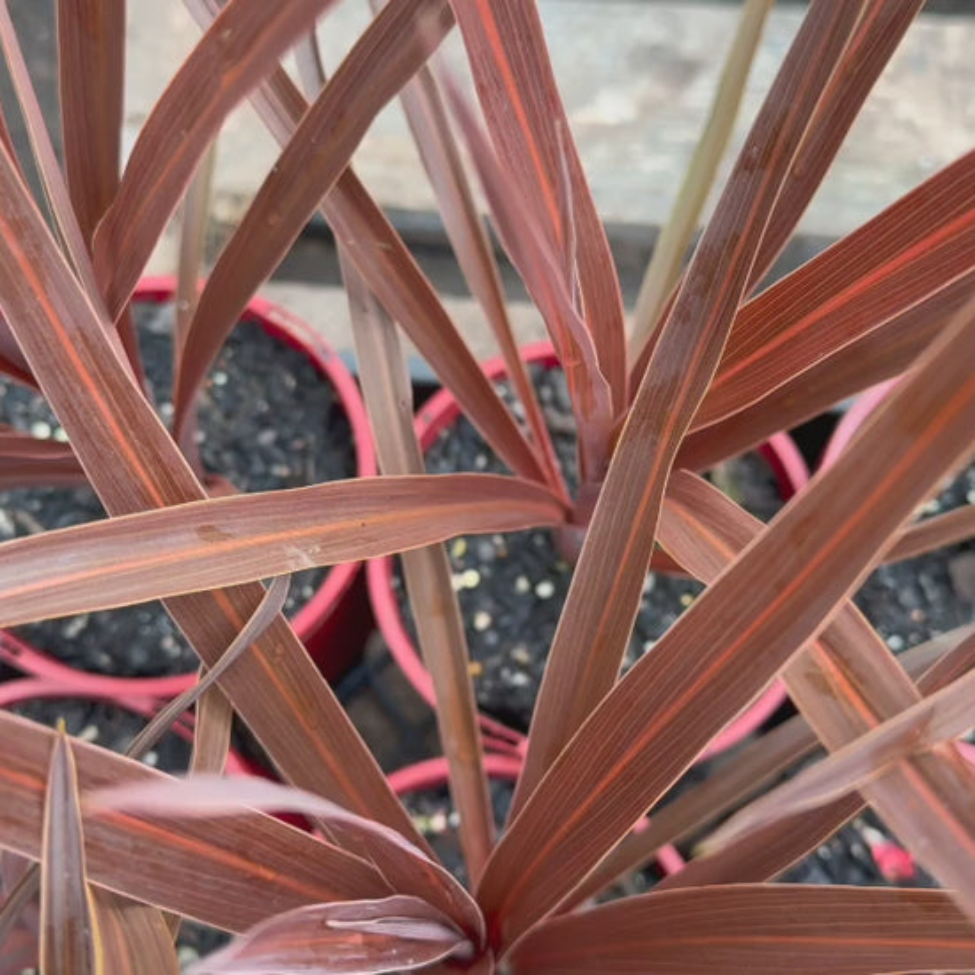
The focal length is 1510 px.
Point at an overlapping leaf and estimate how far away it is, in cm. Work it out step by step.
Pixel: (426, 571)
Endpoints: (341, 257), (479, 874)
Size in the image = √((479 − 341)² + (874 − 257)²) = 632 px
Actual size ≈ 24.0 cm
Distance from the camera = focal length × actual size / size in the image = 1510 × 24.0 / 632 = 57.3 cm
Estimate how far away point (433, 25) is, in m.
0.504
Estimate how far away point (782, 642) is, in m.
0.432
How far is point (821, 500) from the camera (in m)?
0.417
